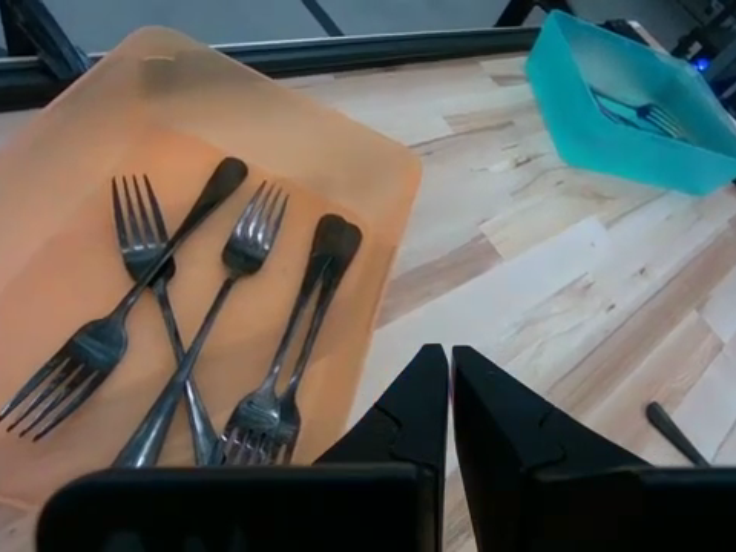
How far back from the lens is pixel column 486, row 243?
40.7 centimeters.
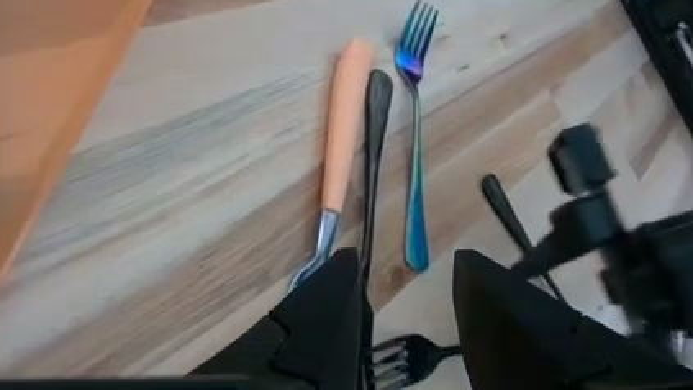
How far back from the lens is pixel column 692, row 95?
66.4 centimeters.
